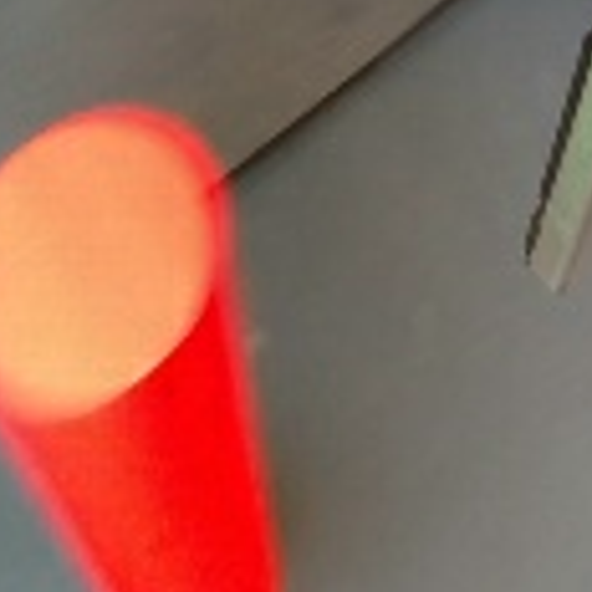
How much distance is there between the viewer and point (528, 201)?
1.105 feet

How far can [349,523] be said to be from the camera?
0.931ft

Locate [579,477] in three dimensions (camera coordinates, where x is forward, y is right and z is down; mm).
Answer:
(285, 101, 48)

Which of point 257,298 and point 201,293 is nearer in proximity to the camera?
point 201,293

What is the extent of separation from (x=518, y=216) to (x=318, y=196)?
0.085m

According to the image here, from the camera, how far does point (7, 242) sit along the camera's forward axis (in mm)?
152

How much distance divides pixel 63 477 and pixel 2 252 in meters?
0.033

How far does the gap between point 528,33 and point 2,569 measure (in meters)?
0.287

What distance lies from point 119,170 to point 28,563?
16.5cm

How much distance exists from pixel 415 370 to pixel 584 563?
0.254 feet

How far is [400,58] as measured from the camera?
375mm

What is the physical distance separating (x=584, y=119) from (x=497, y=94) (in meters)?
0.256

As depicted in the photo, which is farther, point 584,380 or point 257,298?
point 257,298

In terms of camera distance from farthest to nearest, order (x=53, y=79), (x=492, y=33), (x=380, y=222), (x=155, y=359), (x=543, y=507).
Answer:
(x=492, y=33)
(x=380, y=222)
(x=53, y=79)
(x=543, y=507)
(x=155, y=359)

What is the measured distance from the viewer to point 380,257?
32.9 cm

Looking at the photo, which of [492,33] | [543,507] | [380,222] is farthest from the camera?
[492,33]

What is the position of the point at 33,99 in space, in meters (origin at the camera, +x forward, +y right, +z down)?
(0.305, -0.101, -0.057)

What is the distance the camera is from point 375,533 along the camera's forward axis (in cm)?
28.2

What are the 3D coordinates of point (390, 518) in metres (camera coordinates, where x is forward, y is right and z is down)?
(0.284, 0.033, 0.058)

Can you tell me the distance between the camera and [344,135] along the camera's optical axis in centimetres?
35.8

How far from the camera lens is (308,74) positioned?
0.356 metres

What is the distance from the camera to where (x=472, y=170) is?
0.345 metres

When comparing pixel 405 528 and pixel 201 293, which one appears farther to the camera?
pixel 405 528
